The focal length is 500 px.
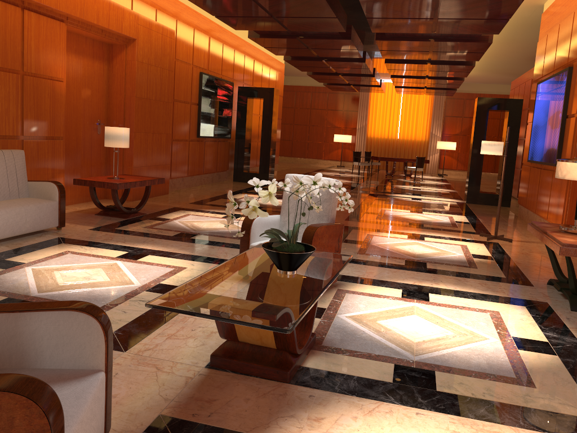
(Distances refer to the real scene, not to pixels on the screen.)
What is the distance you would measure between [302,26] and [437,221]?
4.22m

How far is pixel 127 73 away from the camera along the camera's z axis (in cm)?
843

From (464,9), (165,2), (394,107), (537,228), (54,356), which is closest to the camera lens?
(54,356)

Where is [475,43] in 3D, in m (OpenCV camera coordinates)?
(3.54, -2.90, 9.47)

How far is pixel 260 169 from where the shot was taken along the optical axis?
13094 millimetres

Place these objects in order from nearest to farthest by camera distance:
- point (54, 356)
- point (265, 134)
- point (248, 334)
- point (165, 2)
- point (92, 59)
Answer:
point (54, 356)
point (248, 334)
point (92, 59)
point (165, 2)
point (265, 134)

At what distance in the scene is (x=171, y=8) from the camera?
9652 mm

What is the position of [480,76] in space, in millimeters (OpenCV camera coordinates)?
(7720, -4816, 20030)

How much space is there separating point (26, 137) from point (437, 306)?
5.39 meters

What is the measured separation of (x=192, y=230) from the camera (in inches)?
257

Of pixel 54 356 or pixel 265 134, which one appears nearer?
pixel 54 356

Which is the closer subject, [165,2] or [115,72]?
[115,72]

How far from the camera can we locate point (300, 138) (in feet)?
80.5

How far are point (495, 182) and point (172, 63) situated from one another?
48.6 ft

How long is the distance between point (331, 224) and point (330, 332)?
44.0 inches

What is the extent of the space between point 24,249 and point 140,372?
3.03 m

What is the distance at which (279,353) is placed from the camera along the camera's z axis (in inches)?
111

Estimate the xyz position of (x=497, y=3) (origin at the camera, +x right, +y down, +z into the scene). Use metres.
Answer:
(2.83, -2.61, 6.74)

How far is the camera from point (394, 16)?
25.6 feet

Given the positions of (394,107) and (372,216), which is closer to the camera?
(372,216)

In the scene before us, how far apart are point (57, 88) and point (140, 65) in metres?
1.95

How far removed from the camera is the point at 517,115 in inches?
450

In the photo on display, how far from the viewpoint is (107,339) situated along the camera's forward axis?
78.1 inches
